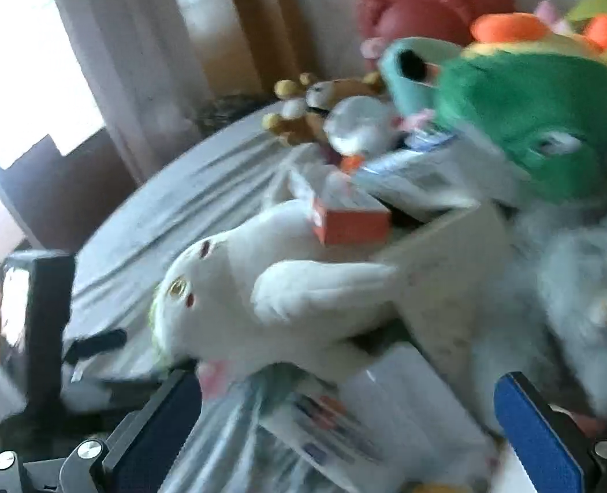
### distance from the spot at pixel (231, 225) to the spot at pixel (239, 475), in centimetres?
31.8 cm

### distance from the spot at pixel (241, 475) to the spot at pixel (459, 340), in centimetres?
18.5 cm

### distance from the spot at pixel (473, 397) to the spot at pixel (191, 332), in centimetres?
16.8 cm

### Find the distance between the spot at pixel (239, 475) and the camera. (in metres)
0.222 m

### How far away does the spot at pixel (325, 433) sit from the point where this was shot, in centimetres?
21.0 cm

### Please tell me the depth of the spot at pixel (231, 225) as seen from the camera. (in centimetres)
46.8 cm

